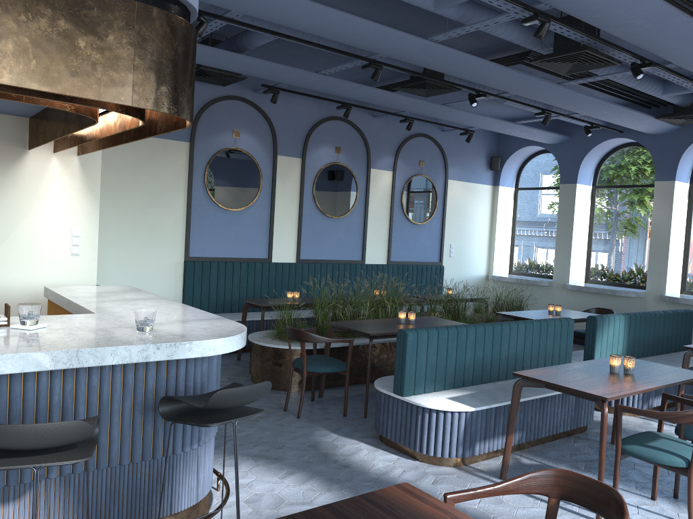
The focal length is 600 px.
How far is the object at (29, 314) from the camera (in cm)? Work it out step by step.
Endpoints: (17, 305), (42, 305)
Real size: about 12.0 cm
Apparent size = 42 - 17 = 25 px
Depth = focal length * real size / apparent size = 600 * 12.0 / 25 = 288.0 cm
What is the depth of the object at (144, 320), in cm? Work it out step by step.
Endpoints: (145, 308), (145, 332)
Real size: about 11.8 cm
Apparent size = 332 - 308 = 24 px
Depth = focal length * real size / apparent size = 600 * 11.8 / 24 = 295.0 cm
